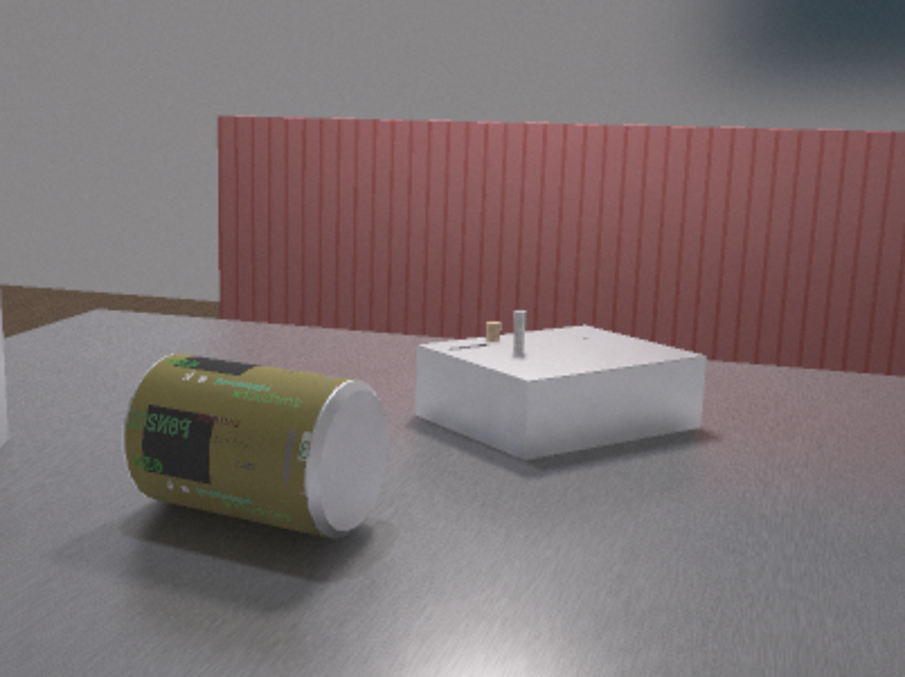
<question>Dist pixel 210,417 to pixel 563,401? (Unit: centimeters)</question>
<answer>23.2 cm</answer>
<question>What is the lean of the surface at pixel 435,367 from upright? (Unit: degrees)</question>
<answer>0 degrees</answer>
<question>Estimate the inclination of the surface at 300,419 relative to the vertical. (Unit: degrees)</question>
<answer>42 degrees</answer>
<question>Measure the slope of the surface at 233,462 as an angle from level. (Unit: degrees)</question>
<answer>87 degrees</answer>
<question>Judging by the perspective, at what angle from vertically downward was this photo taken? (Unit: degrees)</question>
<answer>78 degrees</answer>
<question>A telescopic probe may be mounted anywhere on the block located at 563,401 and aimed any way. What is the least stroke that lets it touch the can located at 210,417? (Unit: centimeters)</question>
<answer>12.1 cm</answer>
